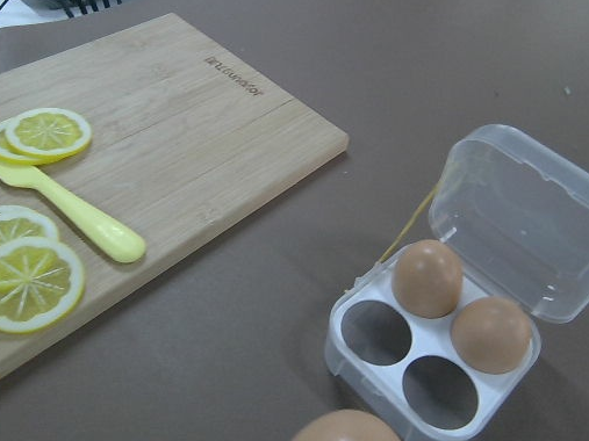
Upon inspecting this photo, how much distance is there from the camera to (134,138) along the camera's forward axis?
42.5cm

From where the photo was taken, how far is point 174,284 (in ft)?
1.166

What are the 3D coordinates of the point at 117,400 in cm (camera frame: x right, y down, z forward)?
(-9.7, 9.9, 30.0)

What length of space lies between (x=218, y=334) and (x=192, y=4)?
1.442 feet

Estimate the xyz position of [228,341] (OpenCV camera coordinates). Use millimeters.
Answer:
(-40, 74, 332)

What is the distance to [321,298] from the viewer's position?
1.188 feet

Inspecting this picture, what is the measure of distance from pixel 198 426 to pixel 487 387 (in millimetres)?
157

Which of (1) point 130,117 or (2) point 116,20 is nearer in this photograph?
(1) point 130,117

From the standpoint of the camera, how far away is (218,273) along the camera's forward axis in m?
0.366

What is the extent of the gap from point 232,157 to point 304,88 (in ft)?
0.488

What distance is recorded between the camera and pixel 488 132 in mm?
293

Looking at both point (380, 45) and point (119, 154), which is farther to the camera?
point (380, 45)

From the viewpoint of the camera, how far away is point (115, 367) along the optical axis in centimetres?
31.3

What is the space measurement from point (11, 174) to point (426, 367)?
308mm

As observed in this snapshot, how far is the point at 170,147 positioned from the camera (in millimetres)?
422

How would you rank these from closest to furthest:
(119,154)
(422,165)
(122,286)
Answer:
(122,286), (119,154), (422,165)

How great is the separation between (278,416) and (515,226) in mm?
172

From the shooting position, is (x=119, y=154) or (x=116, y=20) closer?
(x=119, y=154)

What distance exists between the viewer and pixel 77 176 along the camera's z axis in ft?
1.276

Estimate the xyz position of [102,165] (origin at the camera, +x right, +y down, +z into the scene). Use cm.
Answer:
(-14.2, -4.1, 40.0)

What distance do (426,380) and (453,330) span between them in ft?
0.123

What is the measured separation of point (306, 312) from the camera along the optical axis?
353 mm

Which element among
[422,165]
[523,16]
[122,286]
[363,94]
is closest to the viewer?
[122,286]
